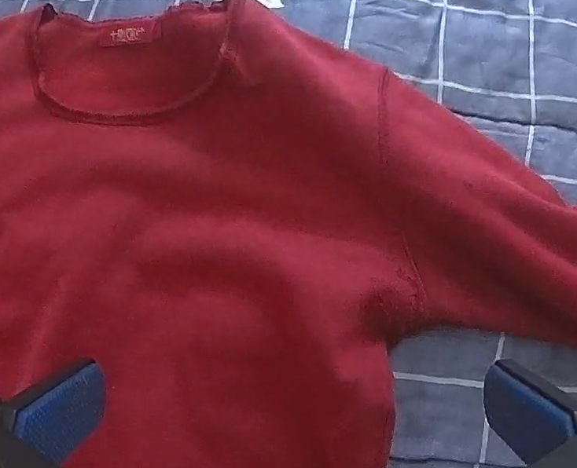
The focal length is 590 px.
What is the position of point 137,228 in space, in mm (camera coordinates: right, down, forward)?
(-95, -3, 361)

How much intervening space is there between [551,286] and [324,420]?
14.9 centimetres

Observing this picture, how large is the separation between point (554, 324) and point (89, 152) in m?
0.319

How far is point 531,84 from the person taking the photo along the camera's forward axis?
1.283ft

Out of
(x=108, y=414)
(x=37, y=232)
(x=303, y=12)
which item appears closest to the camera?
(x=108, y=414)

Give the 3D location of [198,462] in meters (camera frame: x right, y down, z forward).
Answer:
(-0.051, 0.128, 0.311)

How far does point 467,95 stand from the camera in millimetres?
392

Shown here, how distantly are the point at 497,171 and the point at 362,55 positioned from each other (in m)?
0.121

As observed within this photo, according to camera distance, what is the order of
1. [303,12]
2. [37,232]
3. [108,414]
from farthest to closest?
1. [303,12]
2. [37,232]
3. [108,414]

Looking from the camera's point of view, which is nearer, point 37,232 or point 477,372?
point 477,372

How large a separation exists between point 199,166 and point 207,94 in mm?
52

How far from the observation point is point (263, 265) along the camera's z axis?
335 millimetres

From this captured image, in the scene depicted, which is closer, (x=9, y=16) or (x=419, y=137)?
(x=419, y=137)

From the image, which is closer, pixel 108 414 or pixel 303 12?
pixel 108 414

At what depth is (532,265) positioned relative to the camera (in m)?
0.316

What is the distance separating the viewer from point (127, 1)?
1.427ft

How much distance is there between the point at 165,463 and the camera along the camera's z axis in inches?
12.25

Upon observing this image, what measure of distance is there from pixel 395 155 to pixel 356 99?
44 mm

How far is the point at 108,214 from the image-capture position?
364 millimetres

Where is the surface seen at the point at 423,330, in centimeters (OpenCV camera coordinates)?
(7.8, 5.6, 33.2)

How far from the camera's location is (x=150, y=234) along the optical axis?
0.359 m

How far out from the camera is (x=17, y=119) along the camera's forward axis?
396 millimetres

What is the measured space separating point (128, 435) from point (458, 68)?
0.327m
